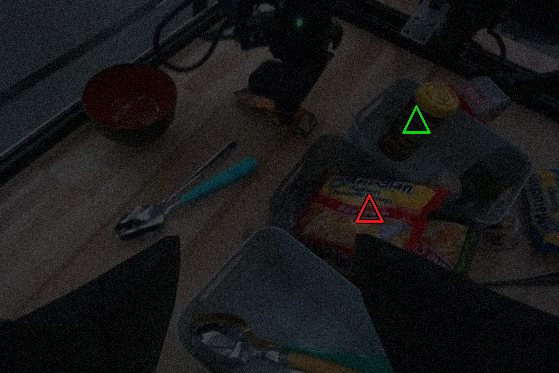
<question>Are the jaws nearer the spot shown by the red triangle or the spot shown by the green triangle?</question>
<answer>the spot shown by the red triangle</answer>
